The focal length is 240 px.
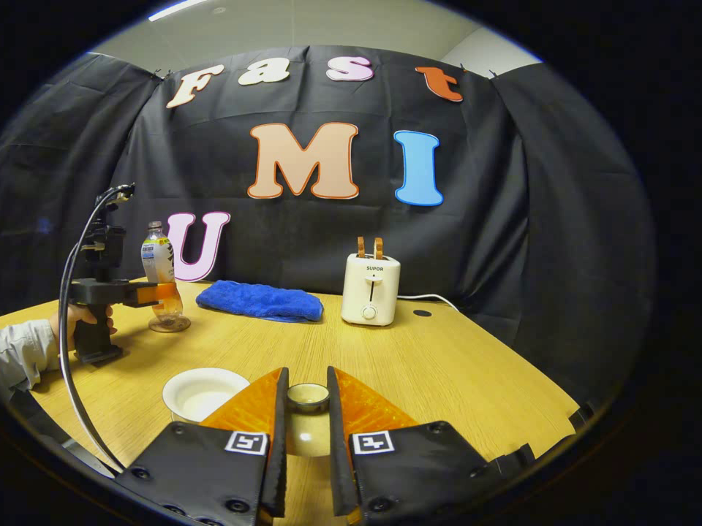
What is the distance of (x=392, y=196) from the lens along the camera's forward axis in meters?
0.81

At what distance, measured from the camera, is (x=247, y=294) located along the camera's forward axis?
0.60 meters

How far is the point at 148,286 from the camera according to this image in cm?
30.0

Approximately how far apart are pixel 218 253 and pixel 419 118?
1012 millimetres

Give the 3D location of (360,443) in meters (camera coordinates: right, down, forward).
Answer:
(0.008, 0.077, 0.064)

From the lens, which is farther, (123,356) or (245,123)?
(245,123)

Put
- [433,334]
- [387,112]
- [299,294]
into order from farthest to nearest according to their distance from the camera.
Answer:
[387,112]
[299,294]
[433,334]

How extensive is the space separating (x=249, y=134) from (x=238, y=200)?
0.31m

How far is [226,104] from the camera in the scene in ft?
2.16

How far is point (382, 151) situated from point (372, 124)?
13.0 cm

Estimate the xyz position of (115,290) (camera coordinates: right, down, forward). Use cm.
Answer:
(-36.9, 4.8, 22.6)

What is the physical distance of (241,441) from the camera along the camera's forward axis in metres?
0.05

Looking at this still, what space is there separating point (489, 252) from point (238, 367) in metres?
0.91

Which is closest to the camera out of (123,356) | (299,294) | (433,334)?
(123,356)

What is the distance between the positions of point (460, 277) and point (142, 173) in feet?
4.87

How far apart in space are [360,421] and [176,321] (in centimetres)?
50.7

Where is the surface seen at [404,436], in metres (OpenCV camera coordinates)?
(0.025, 0.075, 0.066)

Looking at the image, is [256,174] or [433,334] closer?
[433,334]

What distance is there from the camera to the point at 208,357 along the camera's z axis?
30.8cm

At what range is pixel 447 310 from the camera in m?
0.77

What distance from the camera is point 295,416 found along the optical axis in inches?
3.83

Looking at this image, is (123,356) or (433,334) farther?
(433,334)

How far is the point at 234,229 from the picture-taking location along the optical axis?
2.655ft
